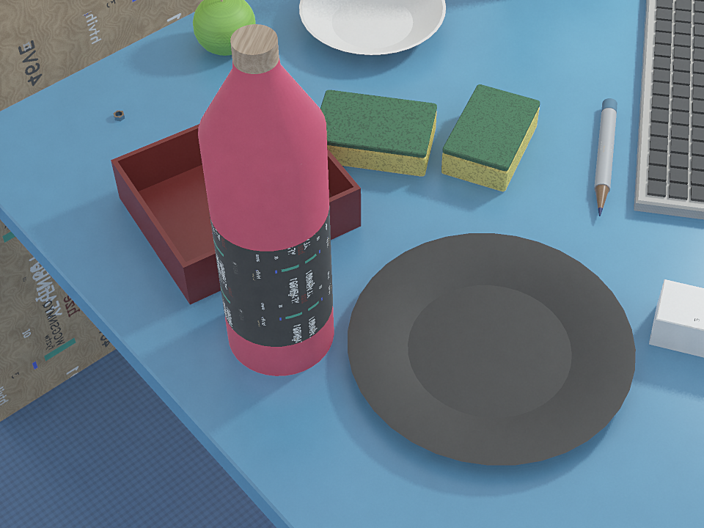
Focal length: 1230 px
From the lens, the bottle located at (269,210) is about 84.1 centimetres away.
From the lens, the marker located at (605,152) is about 113.2 centimetres away.
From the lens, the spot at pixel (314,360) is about 99.5 centimetres away.
